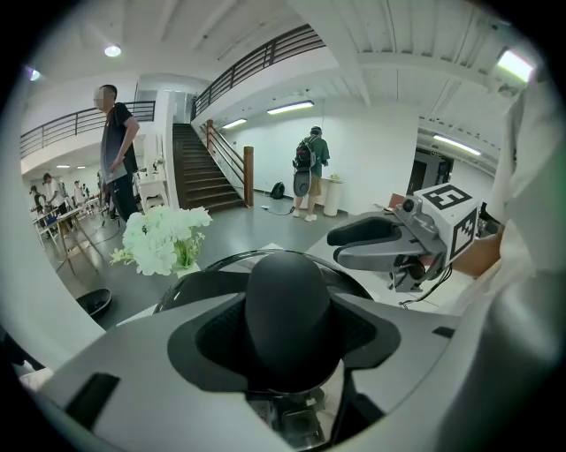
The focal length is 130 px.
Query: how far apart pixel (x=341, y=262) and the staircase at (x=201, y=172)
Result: 361 cm
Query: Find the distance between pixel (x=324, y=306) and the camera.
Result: 9 cm
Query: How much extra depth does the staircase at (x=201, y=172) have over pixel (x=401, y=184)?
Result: 75 cm
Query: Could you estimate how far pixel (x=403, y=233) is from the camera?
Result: 14 cm
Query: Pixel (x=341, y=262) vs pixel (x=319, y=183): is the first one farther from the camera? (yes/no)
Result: no
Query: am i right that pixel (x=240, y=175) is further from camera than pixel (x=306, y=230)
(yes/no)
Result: yes
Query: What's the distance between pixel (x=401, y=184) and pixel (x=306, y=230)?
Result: 209 cm
